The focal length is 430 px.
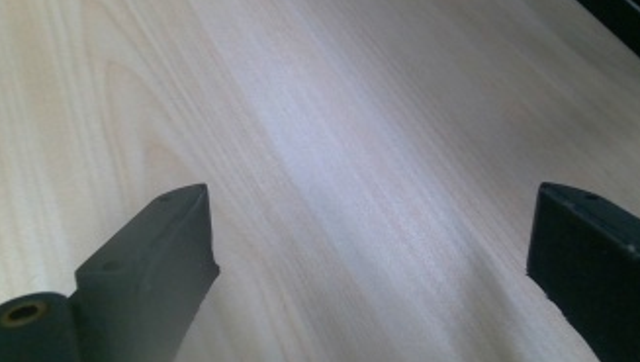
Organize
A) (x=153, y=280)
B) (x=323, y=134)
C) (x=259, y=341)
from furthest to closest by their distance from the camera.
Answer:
1. (x=323, y=134)
2. (x=259, y=341)
3. (x=153, y=280)

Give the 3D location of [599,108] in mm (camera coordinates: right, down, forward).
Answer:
(93, -24, 138)

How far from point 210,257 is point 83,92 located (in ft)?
0.342

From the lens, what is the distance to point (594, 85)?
142mm

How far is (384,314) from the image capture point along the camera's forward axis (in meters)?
0.121

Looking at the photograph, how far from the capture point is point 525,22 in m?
0.155

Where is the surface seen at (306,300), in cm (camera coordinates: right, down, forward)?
(-0.4, 3.5, 12.5)

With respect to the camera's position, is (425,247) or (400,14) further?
(400,14)

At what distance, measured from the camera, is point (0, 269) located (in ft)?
0.455

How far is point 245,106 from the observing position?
6.04 inches

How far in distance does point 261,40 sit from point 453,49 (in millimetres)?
72

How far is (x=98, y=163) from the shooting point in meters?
0.151

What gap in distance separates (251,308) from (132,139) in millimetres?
75

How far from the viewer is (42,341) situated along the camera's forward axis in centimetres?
5.8

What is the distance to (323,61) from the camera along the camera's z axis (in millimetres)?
158

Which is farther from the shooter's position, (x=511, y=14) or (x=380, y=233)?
(x=511, y=14)

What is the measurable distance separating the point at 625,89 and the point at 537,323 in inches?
3.41

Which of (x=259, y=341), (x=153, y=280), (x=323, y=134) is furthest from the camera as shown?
(x=323, y=134)

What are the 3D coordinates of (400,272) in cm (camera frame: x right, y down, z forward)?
(2.4, 2.7, 12.5)

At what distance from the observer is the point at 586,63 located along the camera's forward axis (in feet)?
0.477

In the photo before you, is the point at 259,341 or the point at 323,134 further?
the point at 323,134

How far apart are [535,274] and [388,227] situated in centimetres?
4.5
